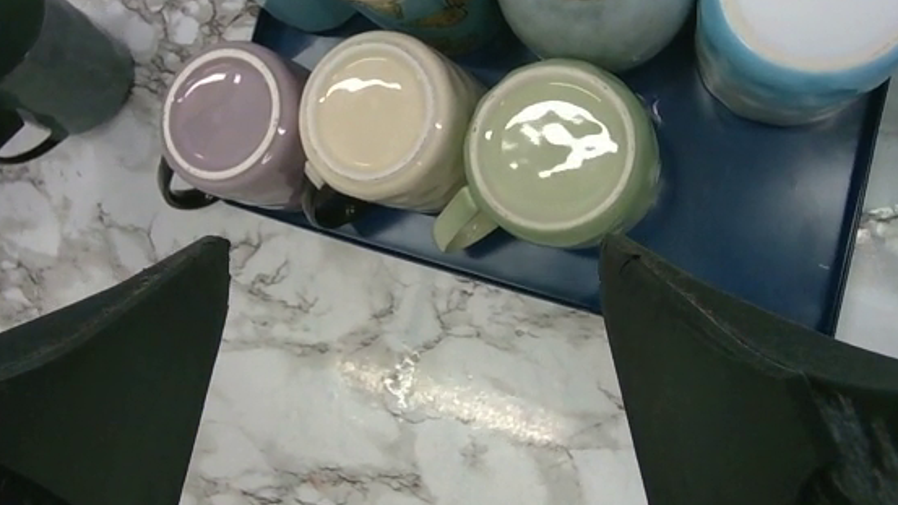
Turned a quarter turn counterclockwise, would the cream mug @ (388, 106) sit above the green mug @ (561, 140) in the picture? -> no
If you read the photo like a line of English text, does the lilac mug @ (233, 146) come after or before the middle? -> before
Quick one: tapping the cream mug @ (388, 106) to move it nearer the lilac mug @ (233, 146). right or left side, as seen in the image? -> right
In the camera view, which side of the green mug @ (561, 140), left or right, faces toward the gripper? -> left
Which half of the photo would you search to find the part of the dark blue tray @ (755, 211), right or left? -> right
